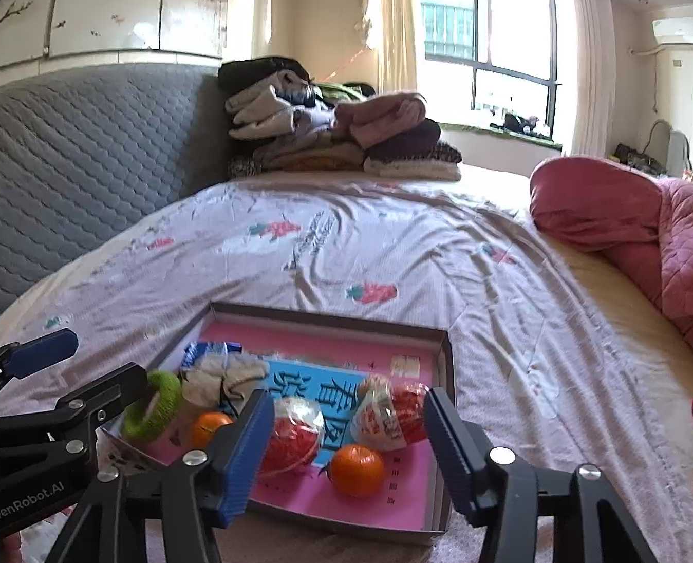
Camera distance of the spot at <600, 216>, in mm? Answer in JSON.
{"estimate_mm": 559}

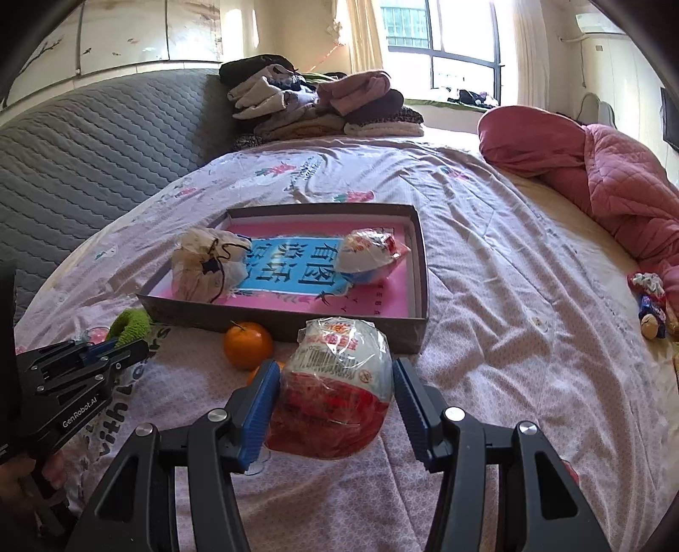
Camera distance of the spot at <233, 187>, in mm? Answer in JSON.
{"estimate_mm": 559}

